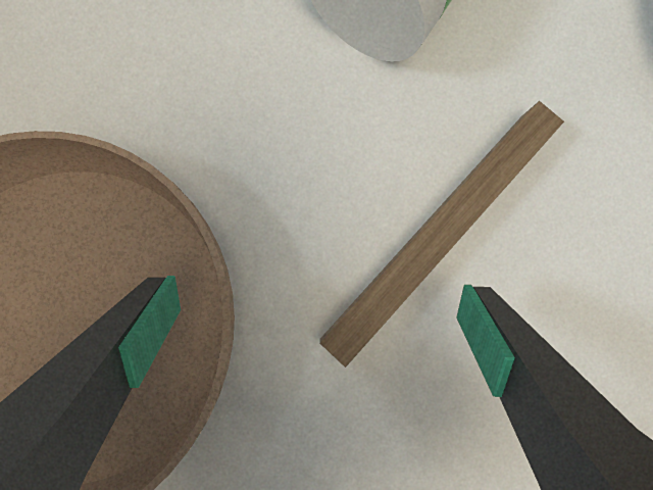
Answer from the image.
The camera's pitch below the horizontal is 83°.
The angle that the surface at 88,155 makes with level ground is 76°.
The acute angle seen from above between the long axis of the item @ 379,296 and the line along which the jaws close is 49°.
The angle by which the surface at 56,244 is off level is 0°.
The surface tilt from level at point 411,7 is 90°.
